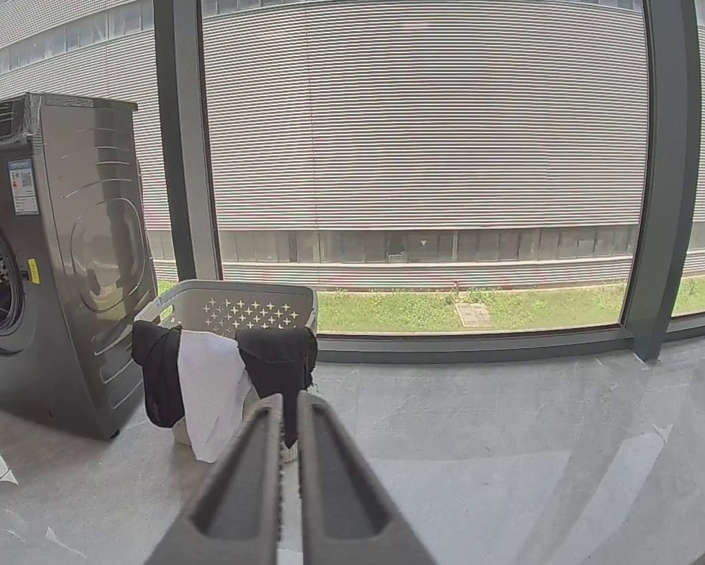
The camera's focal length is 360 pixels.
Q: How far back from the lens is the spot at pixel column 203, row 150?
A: 36.9 inches
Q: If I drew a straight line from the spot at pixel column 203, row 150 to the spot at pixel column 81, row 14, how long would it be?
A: 28.7 inches
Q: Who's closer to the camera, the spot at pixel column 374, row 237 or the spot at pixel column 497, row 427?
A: The spot at pixel column 497, row 427
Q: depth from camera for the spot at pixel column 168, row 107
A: 30.9 inches
